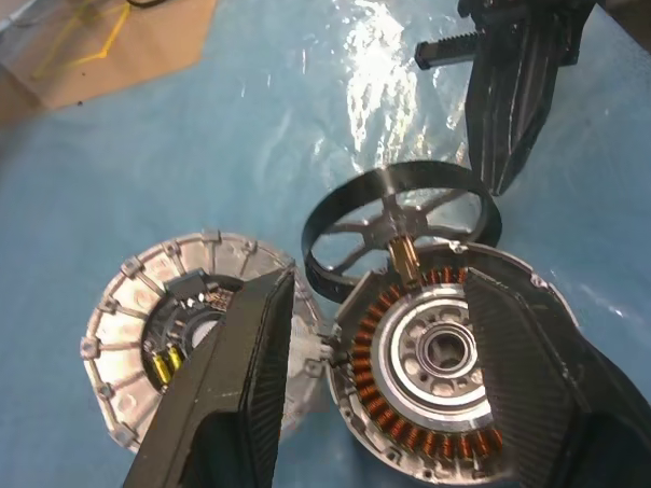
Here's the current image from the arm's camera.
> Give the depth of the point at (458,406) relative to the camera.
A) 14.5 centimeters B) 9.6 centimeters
A)
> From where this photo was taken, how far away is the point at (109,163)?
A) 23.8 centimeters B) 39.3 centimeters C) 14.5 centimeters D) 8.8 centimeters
B)
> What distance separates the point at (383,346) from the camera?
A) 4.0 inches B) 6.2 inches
B)
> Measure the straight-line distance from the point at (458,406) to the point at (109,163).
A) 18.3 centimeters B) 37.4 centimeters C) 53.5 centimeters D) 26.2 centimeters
B)
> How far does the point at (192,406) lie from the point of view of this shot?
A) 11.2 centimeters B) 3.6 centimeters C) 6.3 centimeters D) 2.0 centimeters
C)
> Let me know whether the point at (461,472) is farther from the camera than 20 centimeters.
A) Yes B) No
B)
